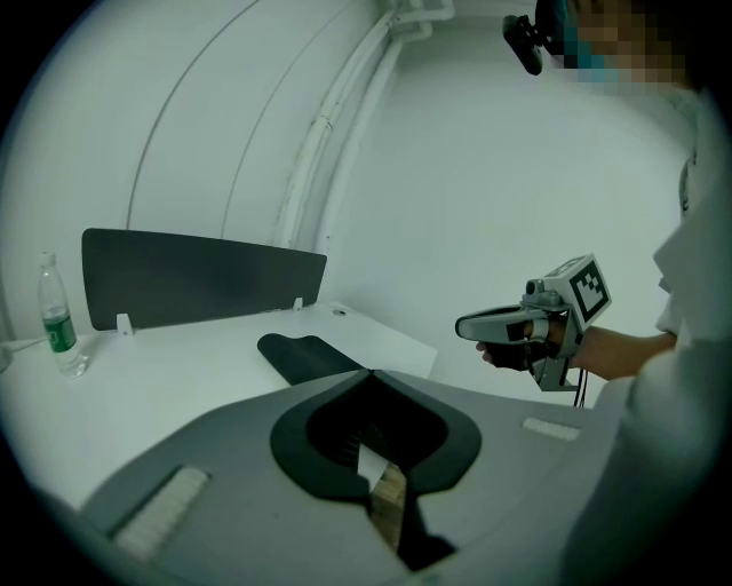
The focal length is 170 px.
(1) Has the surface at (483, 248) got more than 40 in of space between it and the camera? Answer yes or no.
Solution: No
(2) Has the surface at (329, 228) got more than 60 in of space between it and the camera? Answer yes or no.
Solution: No
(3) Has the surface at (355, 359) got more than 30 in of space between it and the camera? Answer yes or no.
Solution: No
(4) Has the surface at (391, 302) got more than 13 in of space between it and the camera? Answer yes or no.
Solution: Yes
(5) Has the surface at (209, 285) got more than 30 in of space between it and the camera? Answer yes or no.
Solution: No
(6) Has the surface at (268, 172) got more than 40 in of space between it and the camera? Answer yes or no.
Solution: No
